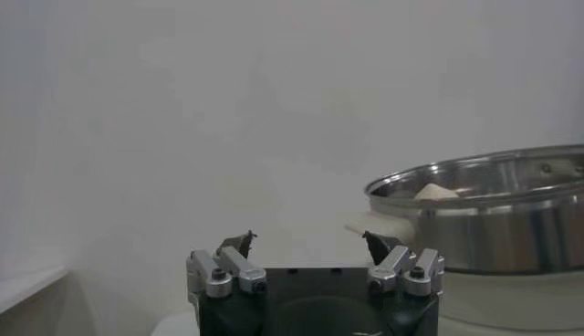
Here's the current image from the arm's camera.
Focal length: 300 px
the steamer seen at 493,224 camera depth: 10.2 in
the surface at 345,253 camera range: 28.4 in
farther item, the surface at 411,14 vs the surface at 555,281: The surface at 411,14
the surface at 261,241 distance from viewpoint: 27.8 in
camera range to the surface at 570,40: 28.0 in
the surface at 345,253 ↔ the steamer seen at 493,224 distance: 19.3 in
